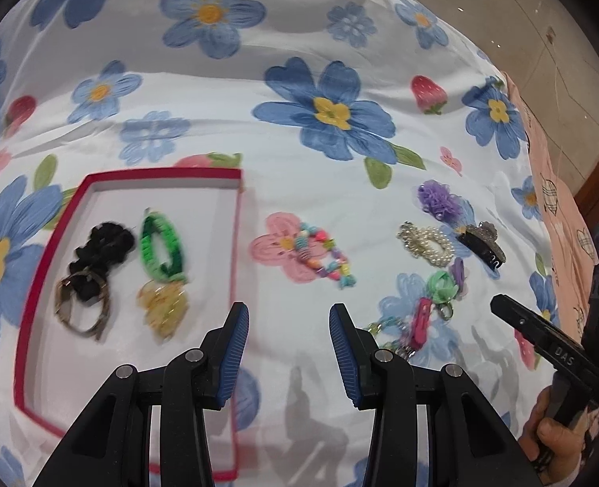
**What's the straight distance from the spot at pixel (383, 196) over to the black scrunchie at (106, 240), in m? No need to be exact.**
Around 0.34 m

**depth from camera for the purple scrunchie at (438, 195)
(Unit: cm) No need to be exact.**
Around 33 cm

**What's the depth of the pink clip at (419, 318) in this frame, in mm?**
Around 221 mm

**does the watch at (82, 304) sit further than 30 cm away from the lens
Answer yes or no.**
No

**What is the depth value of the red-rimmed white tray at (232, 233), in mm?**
Around 237 mm

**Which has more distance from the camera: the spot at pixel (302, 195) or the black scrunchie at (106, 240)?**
The spot at pixel (302, 195)

